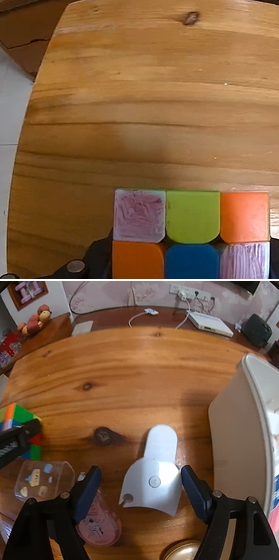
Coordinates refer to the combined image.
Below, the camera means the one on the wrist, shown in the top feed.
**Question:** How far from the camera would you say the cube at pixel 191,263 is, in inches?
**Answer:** 2.9 in.

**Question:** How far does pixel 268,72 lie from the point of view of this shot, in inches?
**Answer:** 5.7 in.

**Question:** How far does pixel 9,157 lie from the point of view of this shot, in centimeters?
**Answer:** 92.5 cm.

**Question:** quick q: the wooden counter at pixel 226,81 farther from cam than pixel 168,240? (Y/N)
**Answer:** Y.

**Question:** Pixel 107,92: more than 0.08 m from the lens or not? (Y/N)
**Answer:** Y.

